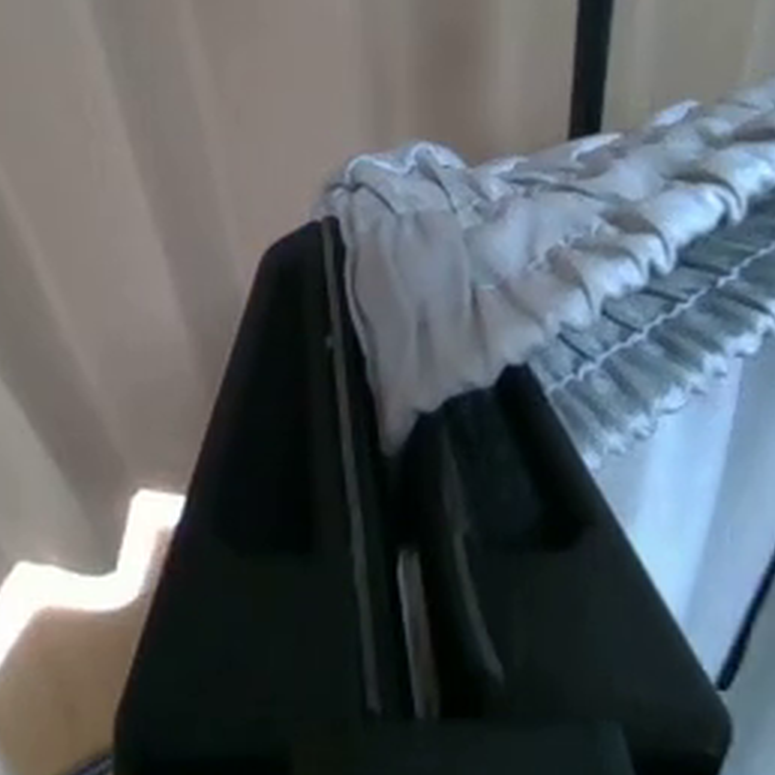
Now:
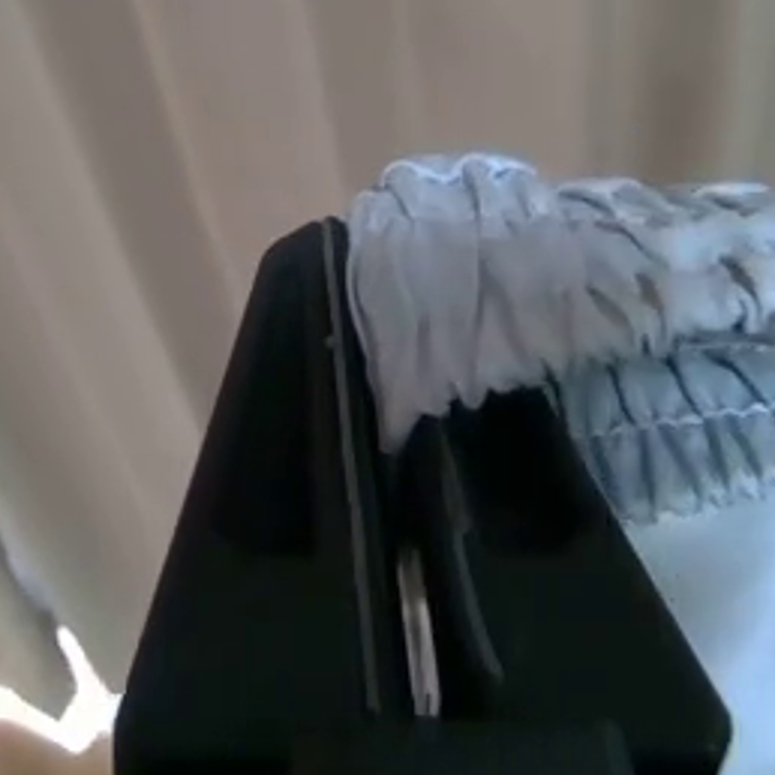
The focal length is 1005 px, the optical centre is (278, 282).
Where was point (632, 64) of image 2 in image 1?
[404, 12]
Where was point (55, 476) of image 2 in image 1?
out of view
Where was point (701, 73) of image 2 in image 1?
[469, 19]
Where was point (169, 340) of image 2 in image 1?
out of view
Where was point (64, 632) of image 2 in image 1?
out of view
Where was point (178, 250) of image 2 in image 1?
out of view
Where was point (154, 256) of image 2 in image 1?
out of view
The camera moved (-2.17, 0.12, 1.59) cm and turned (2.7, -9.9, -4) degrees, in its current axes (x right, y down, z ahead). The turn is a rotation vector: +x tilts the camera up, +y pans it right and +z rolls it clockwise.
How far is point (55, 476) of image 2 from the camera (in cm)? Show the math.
Match in image 1: out of view, so can't triangulate
Depth: about 93.1 cm
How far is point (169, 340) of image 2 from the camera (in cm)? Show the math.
Match in image 1: out of view, so can't triangulate
Depth: about 84.9 cm
